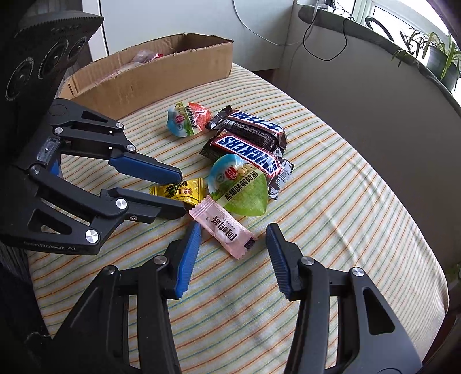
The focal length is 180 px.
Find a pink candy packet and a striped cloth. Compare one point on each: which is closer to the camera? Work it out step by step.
Pink candy packet: pixel (234, 236), depth: about 12.0 cm
Striped cloth: pixel (232, 322), depth: about 8.9 cm
Compare the depths: 8.9 < 12.0
Answer: striped cloth
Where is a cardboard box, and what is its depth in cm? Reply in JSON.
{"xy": [194, 60], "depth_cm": 19.0}
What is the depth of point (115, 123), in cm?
11.9
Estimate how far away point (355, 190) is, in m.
0.153
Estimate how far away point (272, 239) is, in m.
0.102
